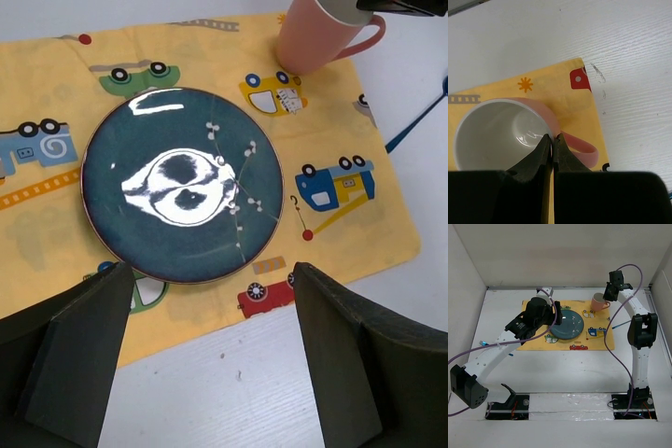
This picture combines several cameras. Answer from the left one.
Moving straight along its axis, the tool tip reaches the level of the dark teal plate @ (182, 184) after 210 millimeters.
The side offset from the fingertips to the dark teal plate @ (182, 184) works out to 40 millimeters left.
